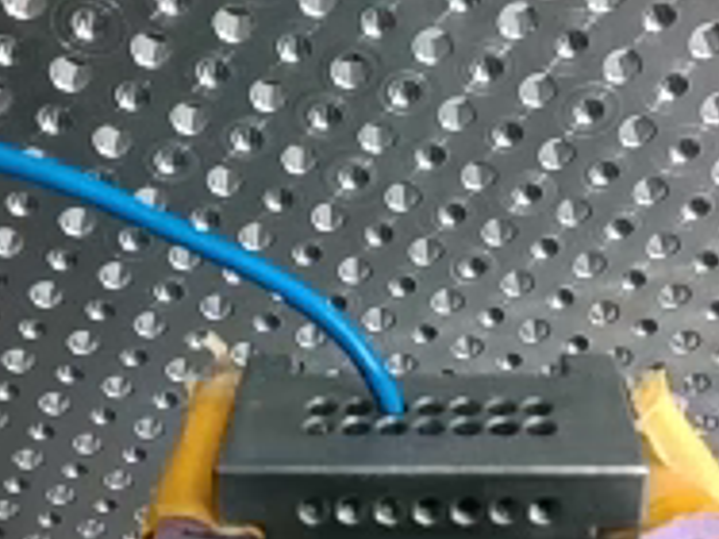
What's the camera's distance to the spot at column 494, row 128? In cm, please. 28
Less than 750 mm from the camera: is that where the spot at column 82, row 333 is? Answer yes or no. yes
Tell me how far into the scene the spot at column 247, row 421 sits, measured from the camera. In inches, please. 5
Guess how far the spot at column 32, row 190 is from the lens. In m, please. 0.29
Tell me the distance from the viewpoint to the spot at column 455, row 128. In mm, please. 279
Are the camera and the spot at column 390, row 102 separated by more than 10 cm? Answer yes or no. yes
